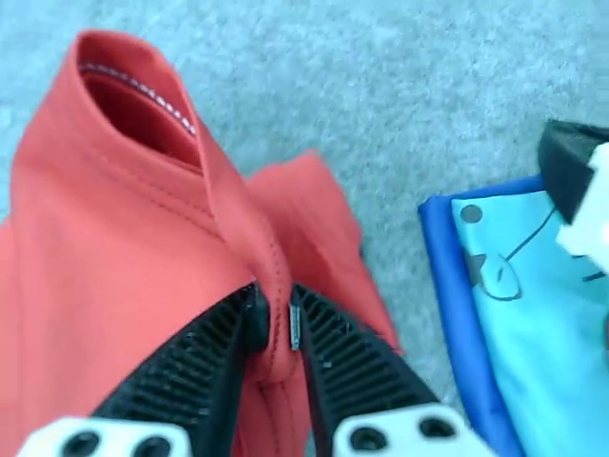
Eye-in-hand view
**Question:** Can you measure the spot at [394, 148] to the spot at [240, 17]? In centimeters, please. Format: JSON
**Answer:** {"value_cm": 10.5}

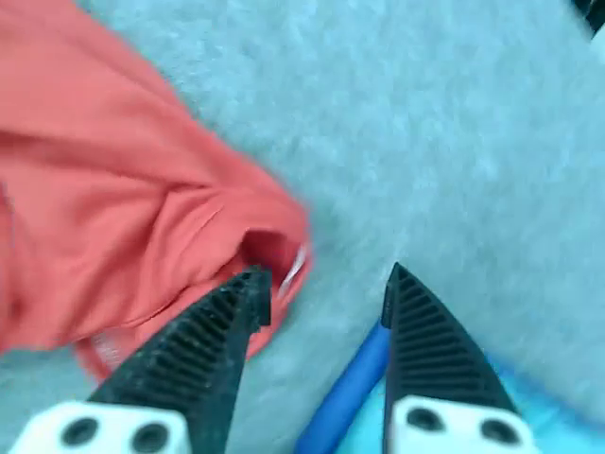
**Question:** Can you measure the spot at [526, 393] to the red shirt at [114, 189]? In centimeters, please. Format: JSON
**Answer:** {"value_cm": 26.6}

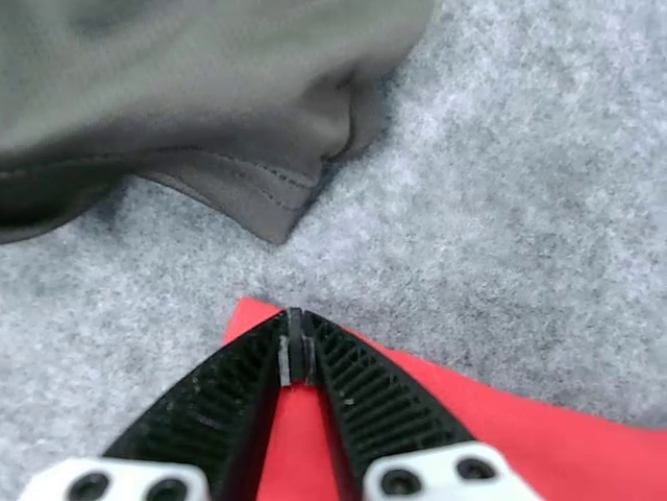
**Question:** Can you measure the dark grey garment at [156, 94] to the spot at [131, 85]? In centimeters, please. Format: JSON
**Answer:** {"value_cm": 0.5}

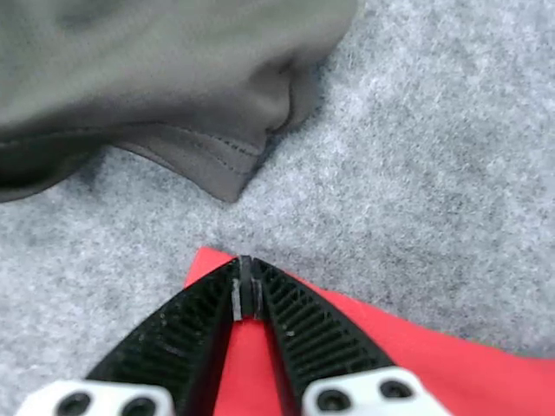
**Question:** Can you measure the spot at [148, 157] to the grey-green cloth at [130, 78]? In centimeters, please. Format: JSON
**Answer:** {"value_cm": 4.1}

